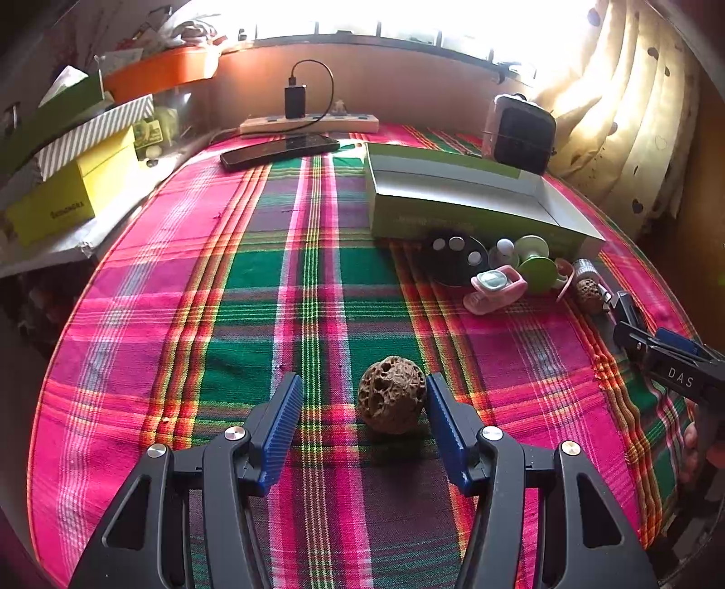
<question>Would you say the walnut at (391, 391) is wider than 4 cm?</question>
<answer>Nope</answer>
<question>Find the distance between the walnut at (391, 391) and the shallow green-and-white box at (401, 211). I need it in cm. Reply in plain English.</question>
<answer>In the real scene, the walnut at (391, 391) and the shallow green-and-white box at (401, 211) are separated by 12.5 cm, point to point.</answer>
